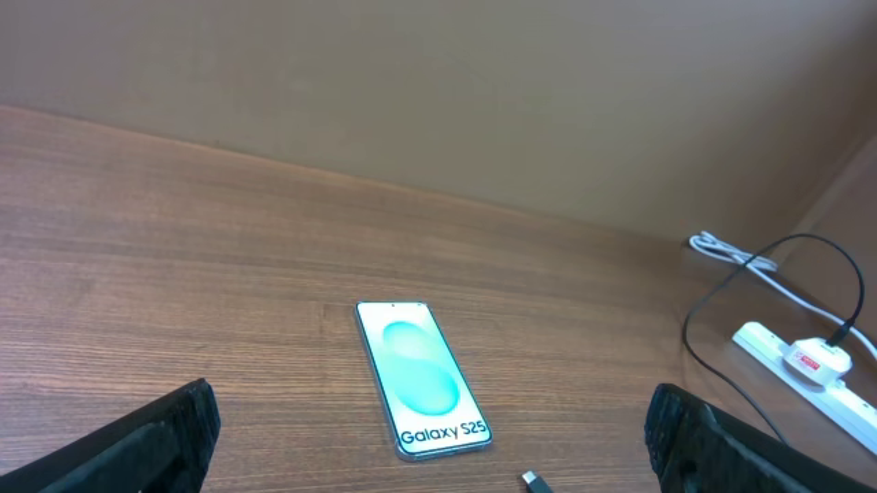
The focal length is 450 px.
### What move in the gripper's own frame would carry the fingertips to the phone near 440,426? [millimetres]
The phone near 440,426 is 2 millimeters right, 169 millimeters down and 146 millimeters forward.

